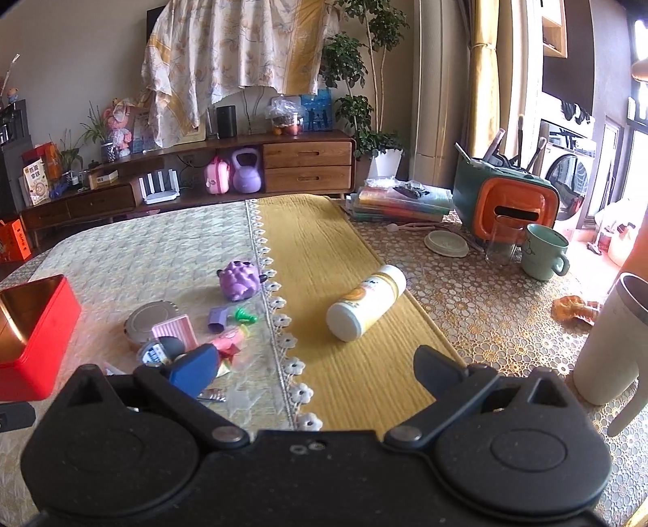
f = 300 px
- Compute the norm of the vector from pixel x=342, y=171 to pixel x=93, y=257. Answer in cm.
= 145
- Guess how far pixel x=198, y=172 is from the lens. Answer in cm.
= 187
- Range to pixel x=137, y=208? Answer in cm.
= 164
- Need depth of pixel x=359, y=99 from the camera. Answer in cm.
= 160
